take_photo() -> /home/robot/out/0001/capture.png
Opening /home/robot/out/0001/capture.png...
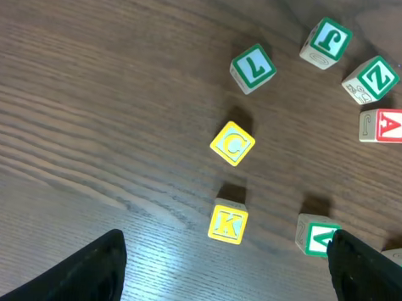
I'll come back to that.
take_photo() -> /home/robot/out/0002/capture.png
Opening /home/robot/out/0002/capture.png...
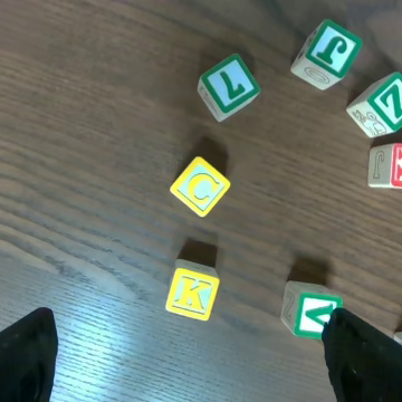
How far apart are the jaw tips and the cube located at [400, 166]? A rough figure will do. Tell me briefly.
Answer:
Something like 21 centimetres.
